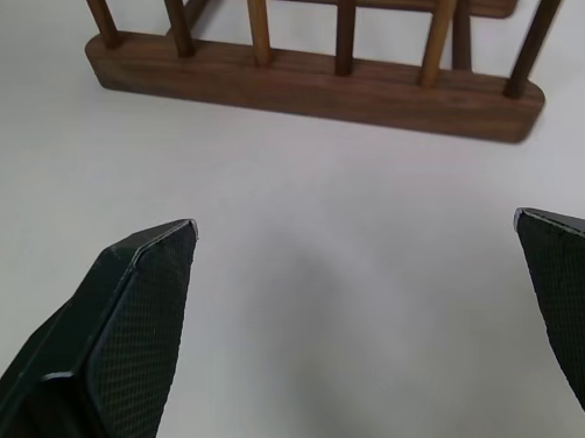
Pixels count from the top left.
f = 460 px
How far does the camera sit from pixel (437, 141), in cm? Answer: 20
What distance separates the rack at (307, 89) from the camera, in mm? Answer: 205
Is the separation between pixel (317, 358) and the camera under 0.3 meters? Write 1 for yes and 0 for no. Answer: 1
